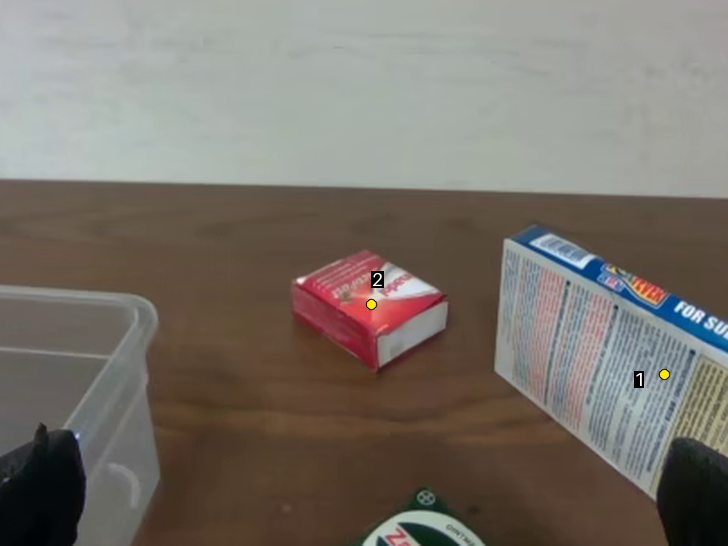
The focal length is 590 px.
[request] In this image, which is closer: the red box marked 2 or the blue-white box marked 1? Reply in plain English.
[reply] The blue-white box, it seems.
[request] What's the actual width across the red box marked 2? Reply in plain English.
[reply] It's about 85 mm across.
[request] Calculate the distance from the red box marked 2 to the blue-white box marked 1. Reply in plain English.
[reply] Just about 175 mm.
